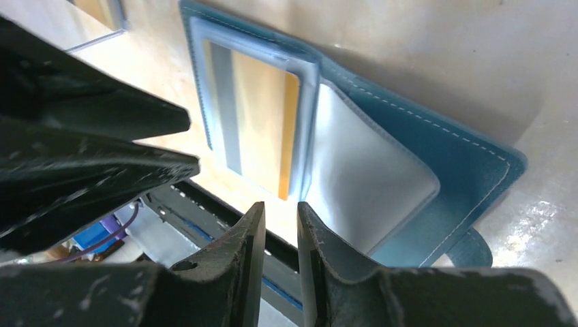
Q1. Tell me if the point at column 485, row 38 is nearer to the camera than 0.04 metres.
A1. no

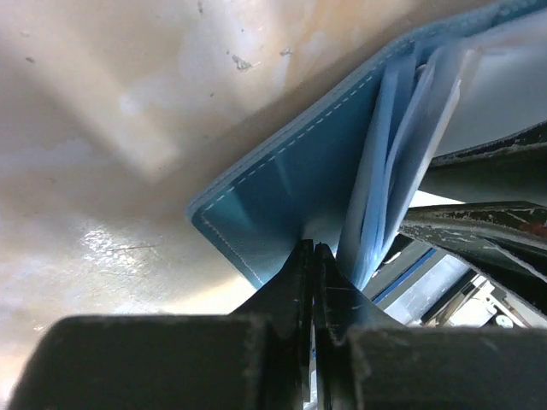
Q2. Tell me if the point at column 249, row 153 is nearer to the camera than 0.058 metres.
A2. no

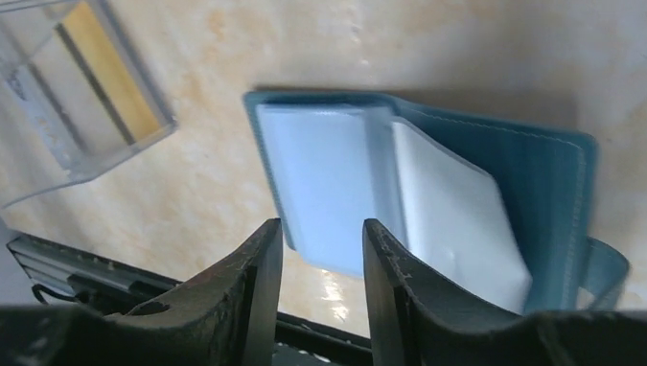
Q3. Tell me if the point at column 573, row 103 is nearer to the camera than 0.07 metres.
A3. no

